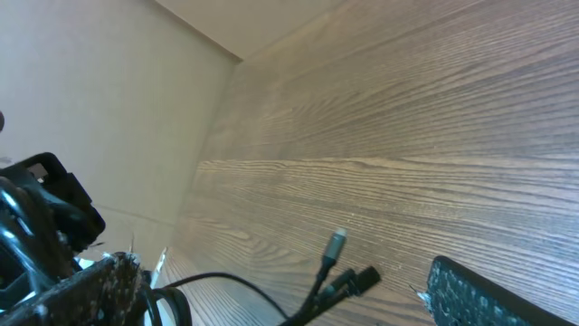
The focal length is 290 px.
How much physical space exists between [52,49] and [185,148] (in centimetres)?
43.9

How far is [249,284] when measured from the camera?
535 millimetres

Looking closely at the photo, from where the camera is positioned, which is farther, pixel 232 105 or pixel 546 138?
pixel 232 105

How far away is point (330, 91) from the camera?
0.560m

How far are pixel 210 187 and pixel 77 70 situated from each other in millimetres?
497

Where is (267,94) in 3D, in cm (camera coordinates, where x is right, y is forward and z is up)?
(-5.2, 77.2, 17.5)

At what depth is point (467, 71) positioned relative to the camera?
35.5 cm

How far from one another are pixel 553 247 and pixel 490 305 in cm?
24.5

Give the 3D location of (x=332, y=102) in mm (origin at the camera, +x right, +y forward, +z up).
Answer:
(83, 540, 108)

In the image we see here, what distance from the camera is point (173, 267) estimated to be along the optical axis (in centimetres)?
83.9

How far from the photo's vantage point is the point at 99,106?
848mm

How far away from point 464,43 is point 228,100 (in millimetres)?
758

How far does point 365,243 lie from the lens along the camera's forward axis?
0.378 meters

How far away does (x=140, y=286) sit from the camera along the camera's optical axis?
93 mm

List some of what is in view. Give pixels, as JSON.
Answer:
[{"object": "silver-tipped plug", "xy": [336, 240]}, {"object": "black plug", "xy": [362, 278]}]

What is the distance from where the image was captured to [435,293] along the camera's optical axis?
0.091m

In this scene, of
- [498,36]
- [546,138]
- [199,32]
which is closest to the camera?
[546,138]

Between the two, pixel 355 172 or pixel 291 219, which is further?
pixel 291 219
